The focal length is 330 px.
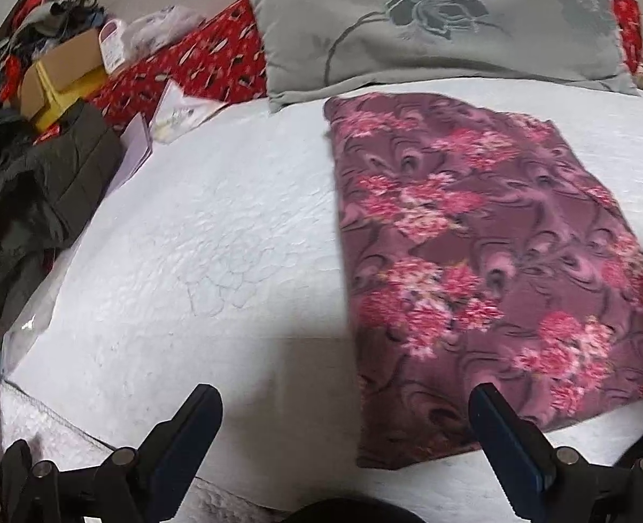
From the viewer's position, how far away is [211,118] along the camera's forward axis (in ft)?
1.949

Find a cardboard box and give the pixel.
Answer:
(67, 66)

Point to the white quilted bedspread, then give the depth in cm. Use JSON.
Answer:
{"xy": [211, 245], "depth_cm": 26.2}

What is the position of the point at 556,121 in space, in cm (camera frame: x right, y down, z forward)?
(25.7, -16.7, 27.5)

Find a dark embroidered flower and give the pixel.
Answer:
[435,15]

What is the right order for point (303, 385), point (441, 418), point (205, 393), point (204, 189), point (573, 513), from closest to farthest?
point (573, 513) → point (205, 393) → point (441, 418) → point (303, 385) → point (204, 189)

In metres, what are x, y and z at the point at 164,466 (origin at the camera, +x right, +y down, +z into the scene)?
(-0.039, 0.047, 0.060)

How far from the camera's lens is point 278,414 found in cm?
16.4

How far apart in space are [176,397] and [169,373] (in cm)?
1.9

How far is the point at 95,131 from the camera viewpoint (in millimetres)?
490

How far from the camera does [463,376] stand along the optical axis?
0.128 m

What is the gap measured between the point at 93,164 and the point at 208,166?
1.016 ft

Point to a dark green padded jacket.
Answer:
[24, 202]

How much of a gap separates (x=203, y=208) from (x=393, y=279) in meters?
0.213

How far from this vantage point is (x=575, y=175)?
0.186 metres

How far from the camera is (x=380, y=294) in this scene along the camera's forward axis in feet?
0.545

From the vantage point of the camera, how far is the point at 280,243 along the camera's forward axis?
0.243 m

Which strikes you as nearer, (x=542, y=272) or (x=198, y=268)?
(x=542, y=272)

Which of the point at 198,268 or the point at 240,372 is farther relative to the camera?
the point at 198,268

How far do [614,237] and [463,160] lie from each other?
0.398ft

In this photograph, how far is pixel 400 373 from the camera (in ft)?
0.457
